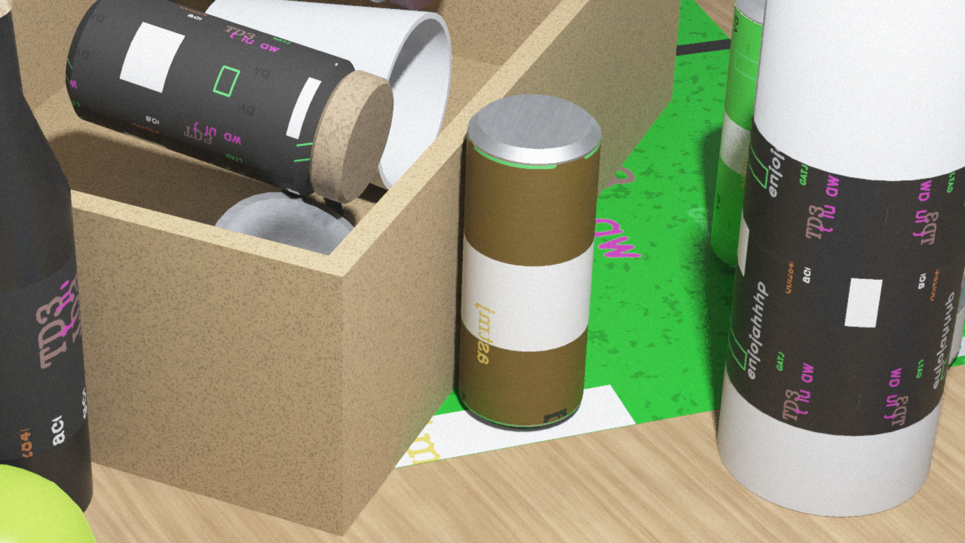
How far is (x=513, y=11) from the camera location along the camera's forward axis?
119.8 centimetres

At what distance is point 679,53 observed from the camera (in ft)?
4.077

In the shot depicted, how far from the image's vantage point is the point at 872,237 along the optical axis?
83.5 cm

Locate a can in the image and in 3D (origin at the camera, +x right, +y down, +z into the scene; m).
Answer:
(528,259), at (0.018, -0.005, 0.898)

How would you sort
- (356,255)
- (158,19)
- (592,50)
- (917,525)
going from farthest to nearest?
(592,50)
(158,19)
(917,525)
(356,255)

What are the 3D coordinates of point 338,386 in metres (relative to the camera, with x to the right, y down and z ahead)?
(-0.054, 0.043, 0.847)

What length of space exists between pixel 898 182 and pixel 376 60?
30.9 cm

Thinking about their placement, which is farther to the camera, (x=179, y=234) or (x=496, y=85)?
(x=496, y=85)

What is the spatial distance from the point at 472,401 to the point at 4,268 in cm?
22.3

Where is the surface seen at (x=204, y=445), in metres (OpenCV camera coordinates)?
(-0.109, 0.068, 0.890)

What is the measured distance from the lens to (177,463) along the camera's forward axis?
901mm

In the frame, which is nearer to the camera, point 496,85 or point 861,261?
point 861,261

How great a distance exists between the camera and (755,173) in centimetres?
85.9

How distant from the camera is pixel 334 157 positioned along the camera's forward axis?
3.088 ft

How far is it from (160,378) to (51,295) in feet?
0.231

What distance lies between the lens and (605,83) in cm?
107.5

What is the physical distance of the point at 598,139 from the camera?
891 mm

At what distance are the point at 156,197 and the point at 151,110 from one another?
0.133 meters
